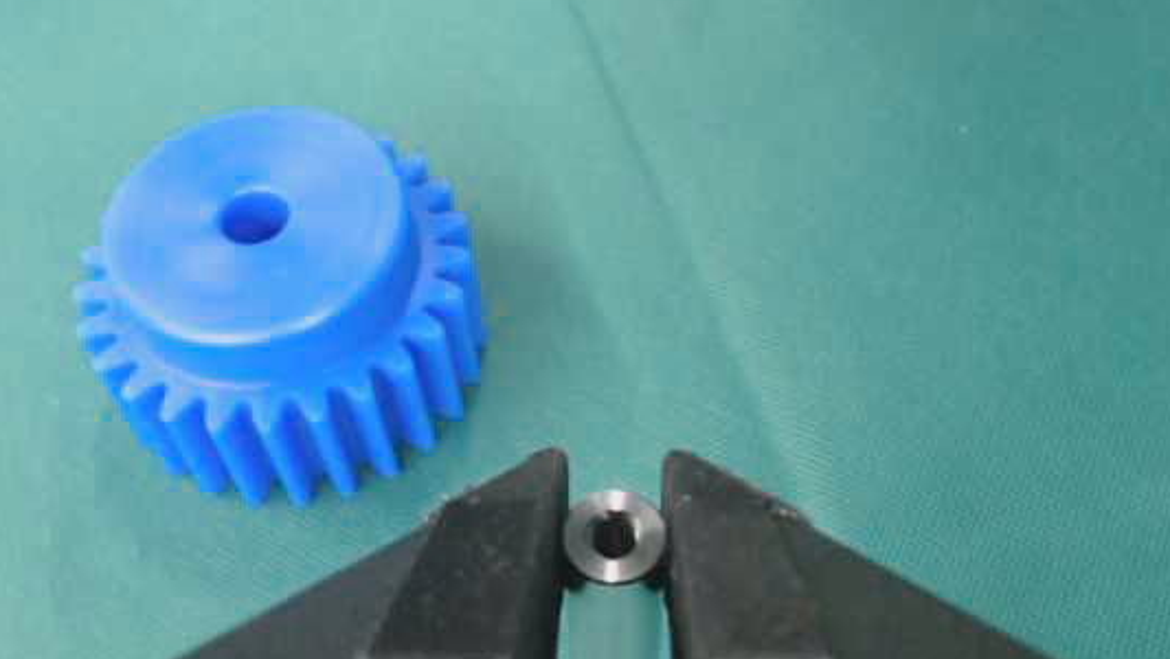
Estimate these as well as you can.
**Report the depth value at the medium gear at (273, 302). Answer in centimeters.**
about 25.8 cm

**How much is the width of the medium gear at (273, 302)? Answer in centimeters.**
about 7.7 cm

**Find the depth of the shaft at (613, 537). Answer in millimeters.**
about 146 mm

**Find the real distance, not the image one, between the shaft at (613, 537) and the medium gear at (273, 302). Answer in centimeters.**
about 13.2 cm

